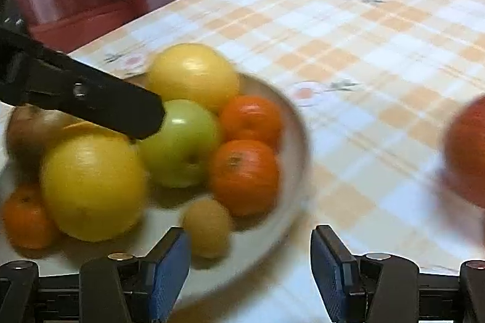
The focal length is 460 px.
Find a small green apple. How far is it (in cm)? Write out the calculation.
Location: (176, 155)
Endpoints: (157, 182), (206, 109)
Size in the image = sqrt((206 - 157)^2 + (182 - 109)^2) = 88 px
True size: about 4.7 cm
Distance = focal length * true size / size in the image = 460 * 4.7 / 88 = 24.6 cm
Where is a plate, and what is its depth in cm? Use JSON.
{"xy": [217, 277], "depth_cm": 19.5}
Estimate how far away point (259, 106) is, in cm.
26.1
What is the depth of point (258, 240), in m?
0.21
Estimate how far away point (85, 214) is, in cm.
20.8
